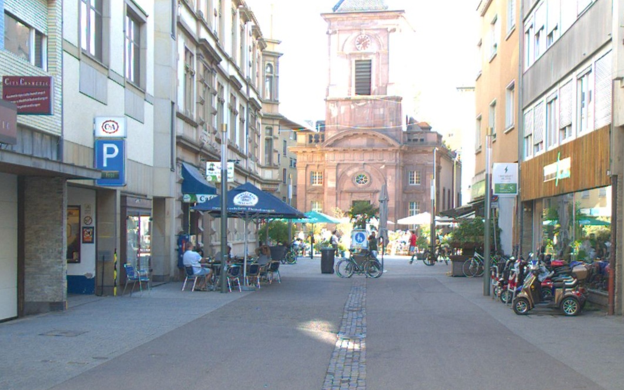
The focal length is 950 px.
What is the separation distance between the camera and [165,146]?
28.5m

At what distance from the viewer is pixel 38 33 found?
19461 mm

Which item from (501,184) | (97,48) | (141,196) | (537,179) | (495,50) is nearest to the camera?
(97,48)

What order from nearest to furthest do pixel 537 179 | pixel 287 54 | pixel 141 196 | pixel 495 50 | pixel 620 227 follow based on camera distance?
pixel 620 227 < pixel 141 196 < pixel 537 179 < pixel 495 50 < pixel 287 54

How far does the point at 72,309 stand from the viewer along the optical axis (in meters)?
19.8

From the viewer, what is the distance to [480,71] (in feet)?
147

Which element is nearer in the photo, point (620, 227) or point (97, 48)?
point (620, 227)

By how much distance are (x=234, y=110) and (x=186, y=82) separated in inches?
450

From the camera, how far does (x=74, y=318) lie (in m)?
17.6

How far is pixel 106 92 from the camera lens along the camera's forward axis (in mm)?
23063

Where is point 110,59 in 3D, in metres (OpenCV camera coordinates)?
(-4.84, -3.10, 23.34)

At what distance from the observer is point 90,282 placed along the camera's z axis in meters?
24.1

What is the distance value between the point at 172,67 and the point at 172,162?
2731mm

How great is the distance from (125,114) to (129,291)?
14.3 ft

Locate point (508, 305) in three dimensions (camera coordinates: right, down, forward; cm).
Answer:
(456, 243, 2170)

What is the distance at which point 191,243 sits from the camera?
103ft

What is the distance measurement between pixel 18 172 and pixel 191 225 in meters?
16.3

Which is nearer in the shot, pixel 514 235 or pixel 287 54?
pixel 514 235

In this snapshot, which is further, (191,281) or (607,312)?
(191,281)

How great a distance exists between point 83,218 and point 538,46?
1447 cm

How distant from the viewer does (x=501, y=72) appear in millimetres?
36718

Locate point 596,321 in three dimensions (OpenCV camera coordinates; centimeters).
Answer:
(540, 229, 1767)

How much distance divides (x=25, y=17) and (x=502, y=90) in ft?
73.9
